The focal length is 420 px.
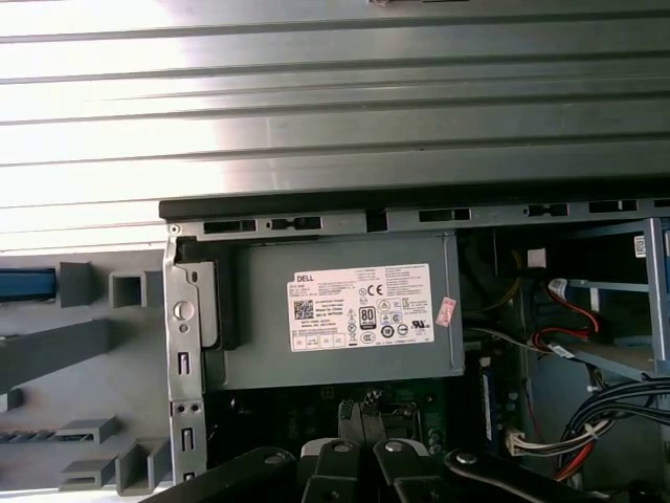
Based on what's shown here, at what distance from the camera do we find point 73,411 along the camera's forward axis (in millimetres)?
364

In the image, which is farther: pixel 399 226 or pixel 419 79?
pixel 419 79

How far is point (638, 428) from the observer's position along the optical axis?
1.251 feet

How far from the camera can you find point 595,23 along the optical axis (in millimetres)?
392

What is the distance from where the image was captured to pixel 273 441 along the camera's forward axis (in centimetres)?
35.6

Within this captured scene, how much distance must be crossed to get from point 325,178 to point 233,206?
182 mm

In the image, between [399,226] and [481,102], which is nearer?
[399,226]

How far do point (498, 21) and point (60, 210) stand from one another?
446mm

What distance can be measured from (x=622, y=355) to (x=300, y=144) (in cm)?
29.8

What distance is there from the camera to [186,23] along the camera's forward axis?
1.253 feet

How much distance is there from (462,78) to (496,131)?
0.060 meters

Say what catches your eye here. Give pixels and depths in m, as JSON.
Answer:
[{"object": "table", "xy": [335, 94], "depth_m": 0.384}]

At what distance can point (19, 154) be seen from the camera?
377 mm

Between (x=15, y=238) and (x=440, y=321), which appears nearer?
(x=440, y=321)

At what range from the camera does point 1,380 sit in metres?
0.238

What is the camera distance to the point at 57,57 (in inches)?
14.92

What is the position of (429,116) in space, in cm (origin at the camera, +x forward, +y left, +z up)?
(38.5, -8.8, 13.0)

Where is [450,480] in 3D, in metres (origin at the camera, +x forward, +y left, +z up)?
(0.101, -0.028, -0.055)
